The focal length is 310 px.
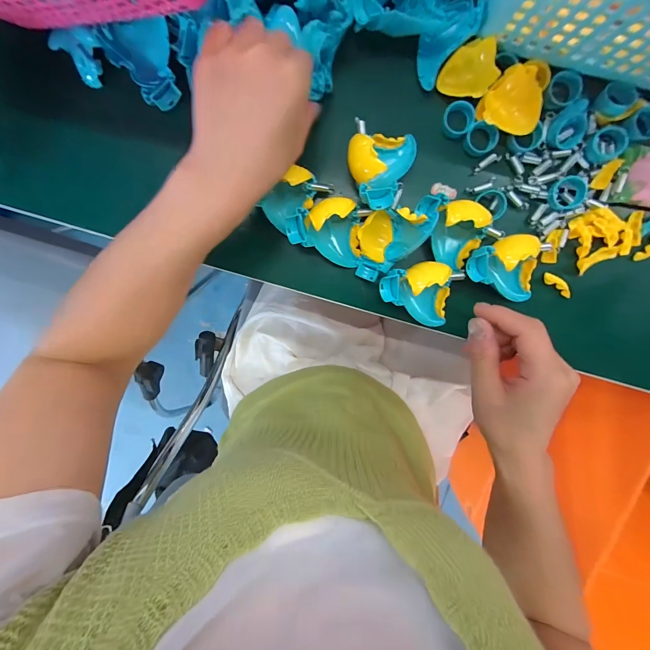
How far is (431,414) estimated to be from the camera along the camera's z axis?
460 millimetres

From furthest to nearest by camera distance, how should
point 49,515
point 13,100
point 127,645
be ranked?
1. point 13,100
2. point 49,515
3. point 127,645

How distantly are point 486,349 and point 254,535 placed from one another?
0.194m

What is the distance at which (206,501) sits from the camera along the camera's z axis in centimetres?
17.4

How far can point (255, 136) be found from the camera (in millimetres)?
193

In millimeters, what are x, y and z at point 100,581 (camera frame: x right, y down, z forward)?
(-100, 114, 136)

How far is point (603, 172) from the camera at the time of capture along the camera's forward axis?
258 mm

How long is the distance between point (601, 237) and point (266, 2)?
1.118 feet

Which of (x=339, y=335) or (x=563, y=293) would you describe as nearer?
(x=563, y=293)

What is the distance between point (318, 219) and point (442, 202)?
0.102m

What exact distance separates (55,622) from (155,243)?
19.5cm

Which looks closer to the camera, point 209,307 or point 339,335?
point 339,335

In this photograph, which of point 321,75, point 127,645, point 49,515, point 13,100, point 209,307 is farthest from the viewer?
point 209,307

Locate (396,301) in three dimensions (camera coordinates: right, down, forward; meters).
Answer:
(0.062, -0.020, 0.268)

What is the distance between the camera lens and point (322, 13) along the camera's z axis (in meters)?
0.242

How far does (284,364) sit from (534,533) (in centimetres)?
33.2

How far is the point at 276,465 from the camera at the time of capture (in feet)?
0.645

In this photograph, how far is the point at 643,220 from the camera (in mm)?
266

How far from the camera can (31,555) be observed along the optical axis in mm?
143

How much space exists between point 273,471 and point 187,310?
0.954 metres

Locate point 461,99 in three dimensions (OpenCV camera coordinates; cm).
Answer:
(11.5, -19.0, 25.8)

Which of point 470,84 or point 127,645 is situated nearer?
point 127,645

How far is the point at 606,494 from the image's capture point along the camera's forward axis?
37.0cm
